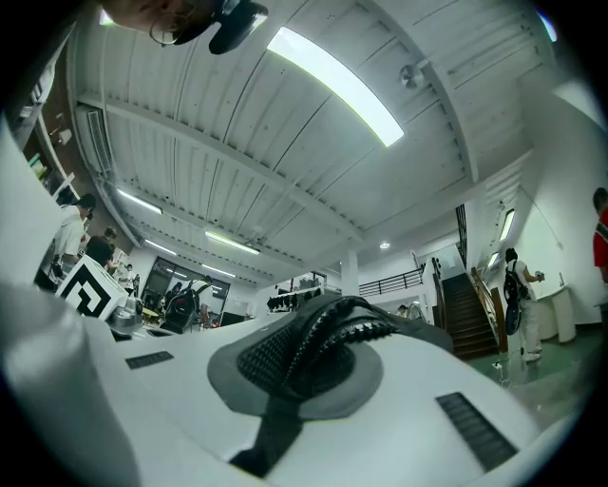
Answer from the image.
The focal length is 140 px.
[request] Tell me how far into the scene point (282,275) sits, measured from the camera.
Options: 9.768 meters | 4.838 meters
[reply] 4.838 meters
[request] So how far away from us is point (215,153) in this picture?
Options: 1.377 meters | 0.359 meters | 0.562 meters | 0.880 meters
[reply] 1.377 meters
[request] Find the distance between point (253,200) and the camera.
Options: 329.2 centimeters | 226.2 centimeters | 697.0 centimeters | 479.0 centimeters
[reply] 226.2 centimeters
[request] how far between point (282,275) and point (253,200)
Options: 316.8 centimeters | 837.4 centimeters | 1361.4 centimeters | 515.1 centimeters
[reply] 316.8 centimeters
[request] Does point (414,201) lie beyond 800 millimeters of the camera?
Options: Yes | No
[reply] Yes
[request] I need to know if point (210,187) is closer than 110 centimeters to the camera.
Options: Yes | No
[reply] No
